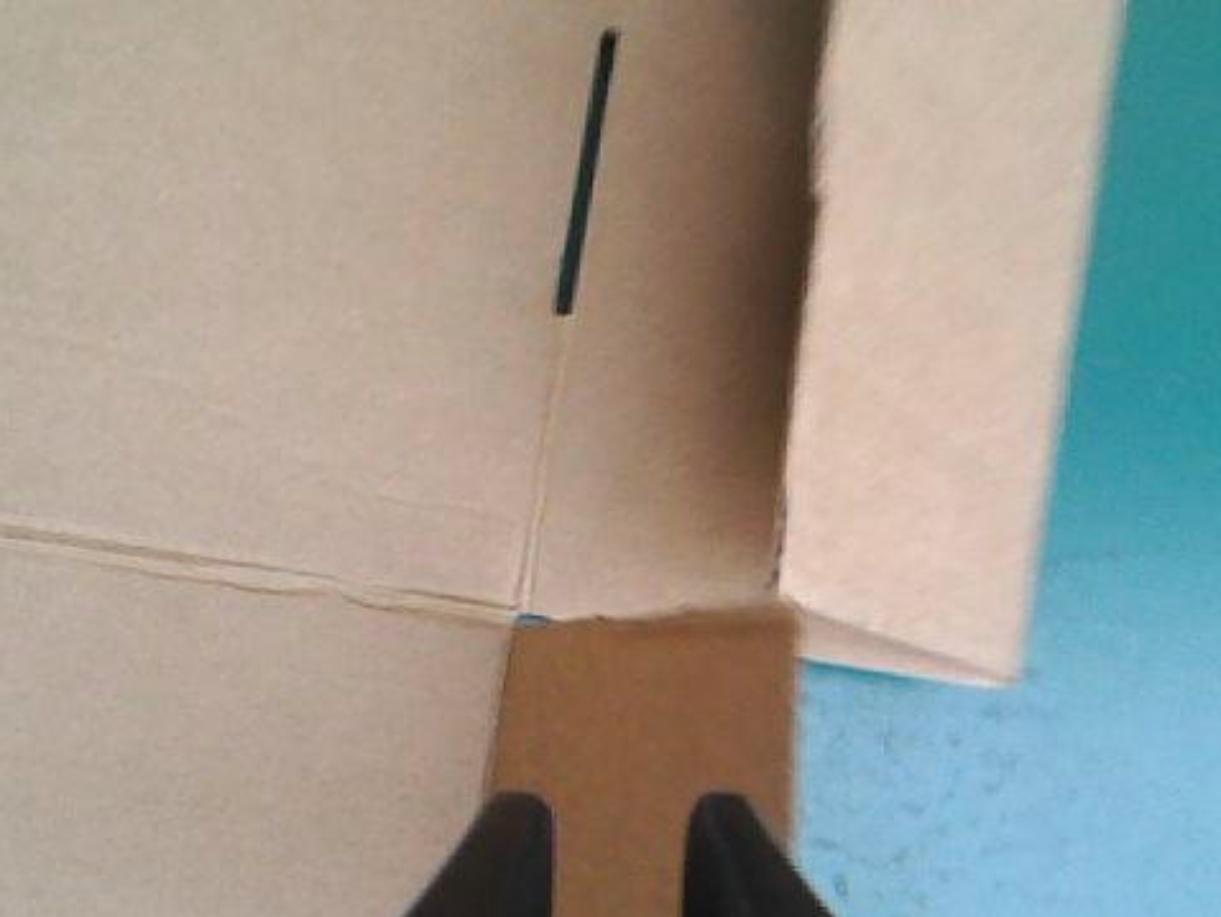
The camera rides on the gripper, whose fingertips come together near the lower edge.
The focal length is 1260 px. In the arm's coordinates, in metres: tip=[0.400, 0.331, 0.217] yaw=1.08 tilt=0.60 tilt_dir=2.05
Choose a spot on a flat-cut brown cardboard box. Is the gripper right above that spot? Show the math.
Flat-cut brown cardboard box: pixel (208, 432)
Where the gripper would land: (349, 785)
Gap right in the picture ≈ -0.031 m
Gap up in the picture ≈ 0.070 m
Picture right, in the arm's axes = (cos(yaw), sin(yaw)) = (cos(1.08), sin(1.08)) = (0.471, 0.882)
Picture up, in the arm's axes = (-sin(yaw), cos(yaw)) = (-0.882, 0.471)
Move = gap right × picture right + gap up × picture up = -0.031 × (0.471, 0.882) + 0.070 × (-0.882, 0.471) = (-0.076, 0.006) m
New position = tip + move = (0.400, 0.331) + (-0.076, 0.006) = (0.324, 0.337) m
Distance to move = √((-0.076)² + 0.006²) = 0.076 m
Lined up (within 0.02 m)? 0.076 ≥ 0.02, so no
